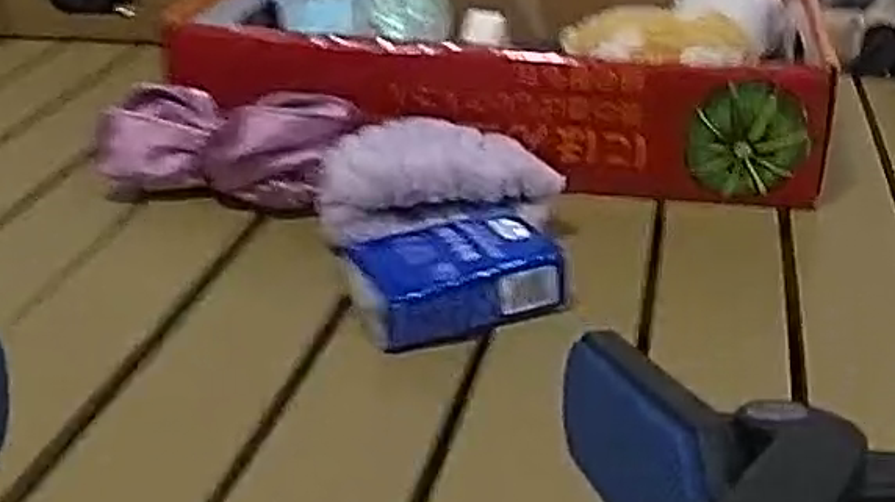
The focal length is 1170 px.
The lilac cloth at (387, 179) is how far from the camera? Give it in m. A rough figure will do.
0.49 metres
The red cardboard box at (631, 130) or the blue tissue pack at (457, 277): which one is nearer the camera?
The blue tissue pack
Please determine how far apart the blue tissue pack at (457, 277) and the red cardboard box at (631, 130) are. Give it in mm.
143 millimetres
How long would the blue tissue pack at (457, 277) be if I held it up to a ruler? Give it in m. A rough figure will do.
0.08 metres
